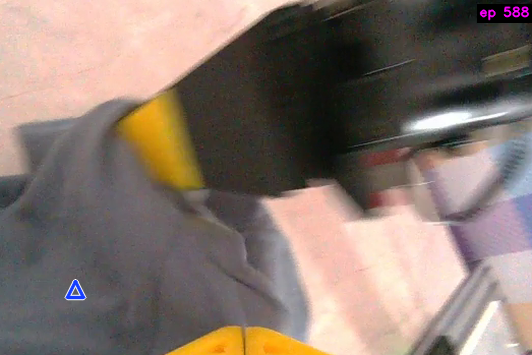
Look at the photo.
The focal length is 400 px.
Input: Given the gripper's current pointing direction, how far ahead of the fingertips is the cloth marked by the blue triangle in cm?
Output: ~12.5 cm
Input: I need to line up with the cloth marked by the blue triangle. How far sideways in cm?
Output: left: 10.1 cm
